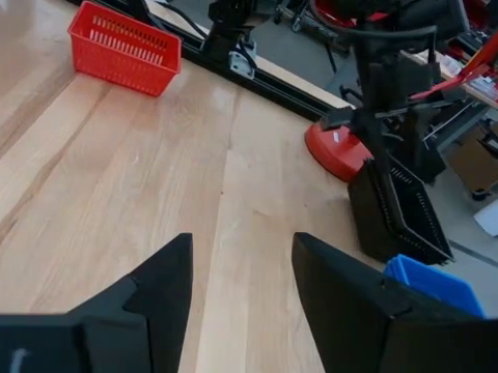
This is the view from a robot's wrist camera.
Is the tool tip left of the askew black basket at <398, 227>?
yep

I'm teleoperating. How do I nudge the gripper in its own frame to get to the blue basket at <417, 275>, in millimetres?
right 231 millimetres; down 176 millimetres; forward 236 millimetres

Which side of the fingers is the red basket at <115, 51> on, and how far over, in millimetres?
left 135 millimetres

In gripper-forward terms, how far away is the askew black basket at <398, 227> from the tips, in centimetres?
28.6 centimetres

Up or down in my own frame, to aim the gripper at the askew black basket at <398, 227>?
down

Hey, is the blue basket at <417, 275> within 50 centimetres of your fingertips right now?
yep

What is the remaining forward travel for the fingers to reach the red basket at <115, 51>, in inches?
14.8 inches

